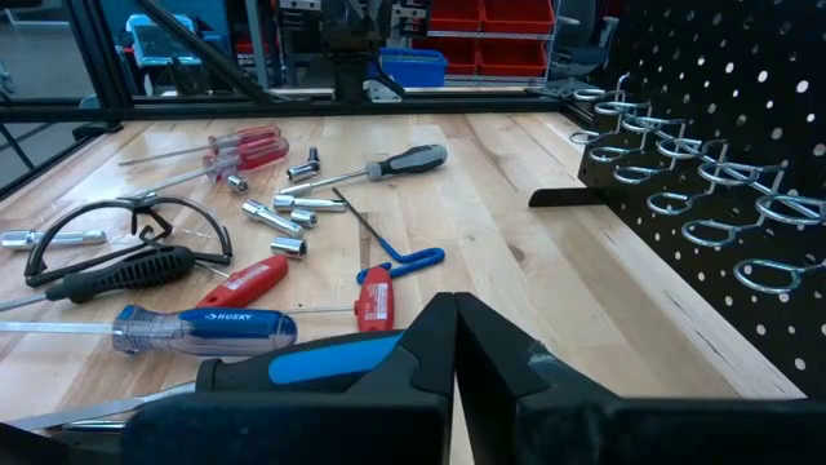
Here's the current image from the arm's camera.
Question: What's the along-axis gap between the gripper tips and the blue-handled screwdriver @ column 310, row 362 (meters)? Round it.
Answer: roughly 0.09 m

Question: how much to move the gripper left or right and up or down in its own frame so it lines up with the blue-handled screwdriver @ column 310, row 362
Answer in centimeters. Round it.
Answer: left: 7 cm, down: 9 cm

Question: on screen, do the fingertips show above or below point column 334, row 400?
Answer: above

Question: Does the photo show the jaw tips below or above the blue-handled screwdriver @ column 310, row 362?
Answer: above

